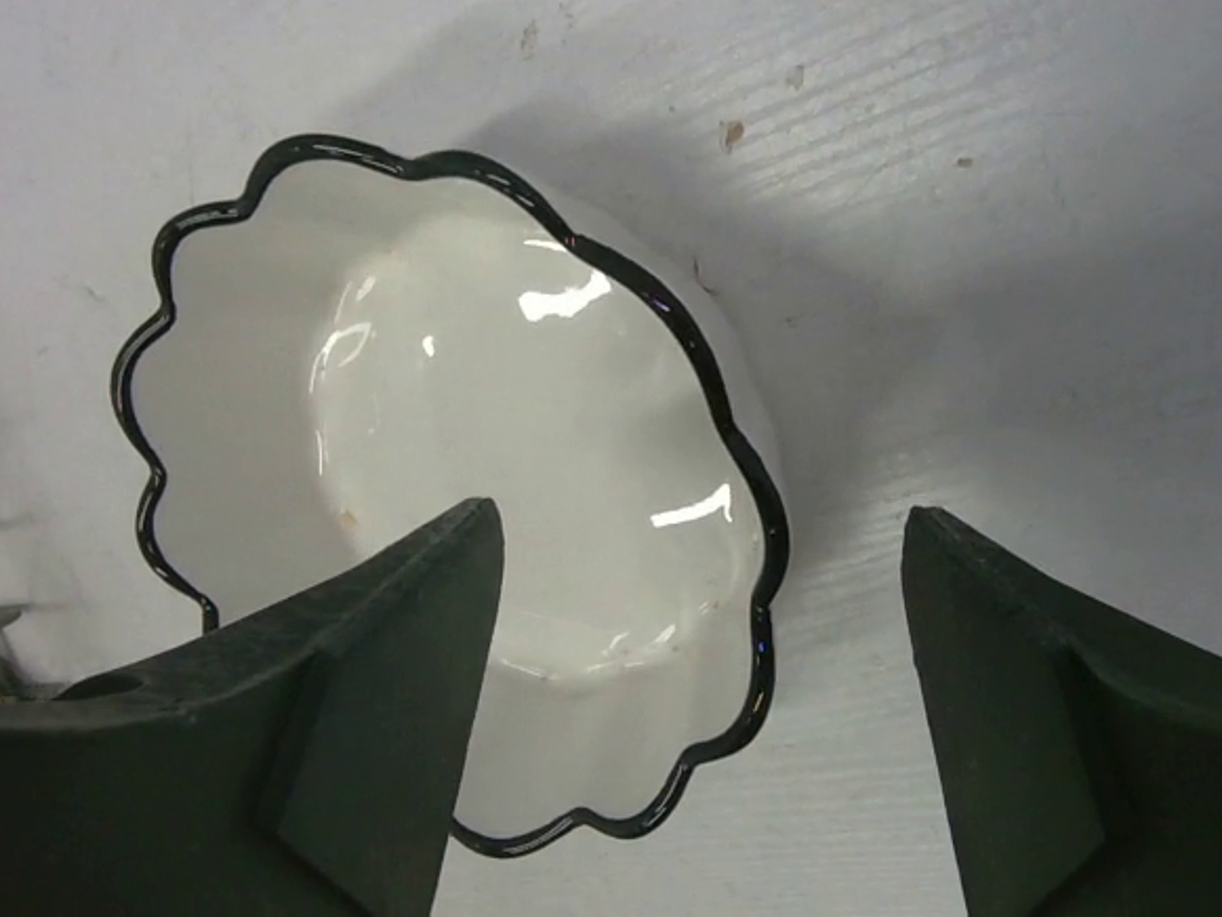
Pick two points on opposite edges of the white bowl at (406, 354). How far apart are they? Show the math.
Real size: about 13.8 cm
Opposite edges: (168, 223), (762, 716)
Apparent size = sqrt((762 - 168)^2 + (716 - 223)^2) = 772 px
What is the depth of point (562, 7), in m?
0.17
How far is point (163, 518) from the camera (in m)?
0.19
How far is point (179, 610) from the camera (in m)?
0.27
